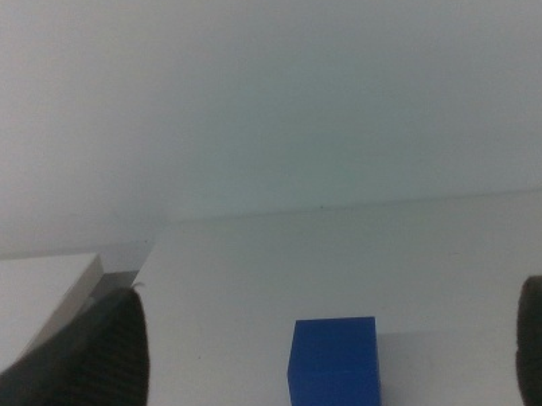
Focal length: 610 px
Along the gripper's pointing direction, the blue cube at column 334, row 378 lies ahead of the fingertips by 17.4 centimetres.
